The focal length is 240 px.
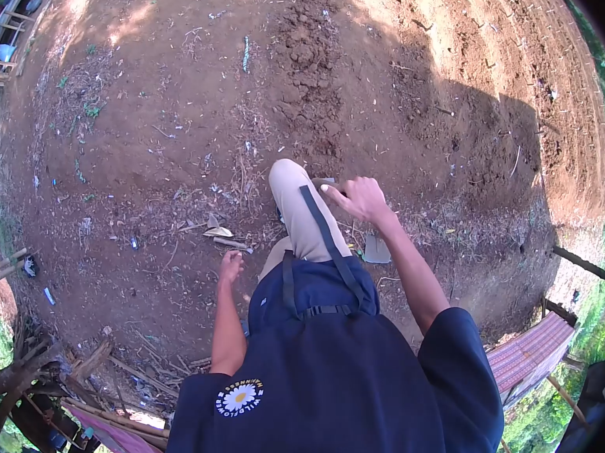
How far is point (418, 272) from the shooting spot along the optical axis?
15.15 inches

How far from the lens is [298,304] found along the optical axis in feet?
1.488

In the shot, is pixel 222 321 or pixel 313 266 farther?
pixel 313 266

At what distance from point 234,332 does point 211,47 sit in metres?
1.456

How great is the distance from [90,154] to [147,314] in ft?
4.146

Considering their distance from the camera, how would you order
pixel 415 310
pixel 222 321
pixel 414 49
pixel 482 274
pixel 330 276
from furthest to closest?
pixel 482 274 → pixel 414 49 → pixel 330 276 → pixel 222 321 → pixel 415 310

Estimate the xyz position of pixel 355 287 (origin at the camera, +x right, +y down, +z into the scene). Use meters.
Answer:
(0.113, 0.129, 0.494)

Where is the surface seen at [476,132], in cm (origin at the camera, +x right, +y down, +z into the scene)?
(115.7, -61.1, 118.7)

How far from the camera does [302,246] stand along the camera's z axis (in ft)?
2.024

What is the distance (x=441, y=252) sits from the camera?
4.870 feet

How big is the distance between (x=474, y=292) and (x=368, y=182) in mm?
1804

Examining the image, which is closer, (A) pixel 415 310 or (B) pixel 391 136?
(A) pixel 415 310

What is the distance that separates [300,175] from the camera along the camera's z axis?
2.081 ft

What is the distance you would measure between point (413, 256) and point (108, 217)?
6.191 feet

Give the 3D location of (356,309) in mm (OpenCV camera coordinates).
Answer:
(111, 167, 457)

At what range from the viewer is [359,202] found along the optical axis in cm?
46.2

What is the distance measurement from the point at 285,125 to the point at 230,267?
2.842ft

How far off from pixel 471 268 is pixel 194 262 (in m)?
2.023

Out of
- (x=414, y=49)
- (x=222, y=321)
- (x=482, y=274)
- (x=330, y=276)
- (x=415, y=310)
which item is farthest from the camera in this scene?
(x=482, y=274)

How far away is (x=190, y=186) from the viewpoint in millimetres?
1318

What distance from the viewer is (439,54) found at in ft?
3.614

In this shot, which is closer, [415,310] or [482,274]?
[415,310]

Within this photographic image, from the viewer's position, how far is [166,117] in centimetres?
112.0
